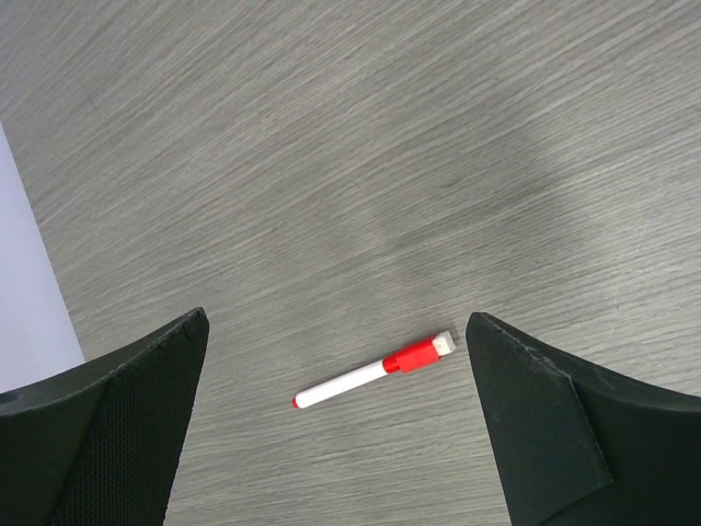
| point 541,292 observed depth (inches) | 8 |
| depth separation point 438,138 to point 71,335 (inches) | 6 |
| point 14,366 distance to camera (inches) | 13 |
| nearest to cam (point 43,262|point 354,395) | point 354,395 |
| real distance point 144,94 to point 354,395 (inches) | 10 |
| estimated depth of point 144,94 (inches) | 12 |
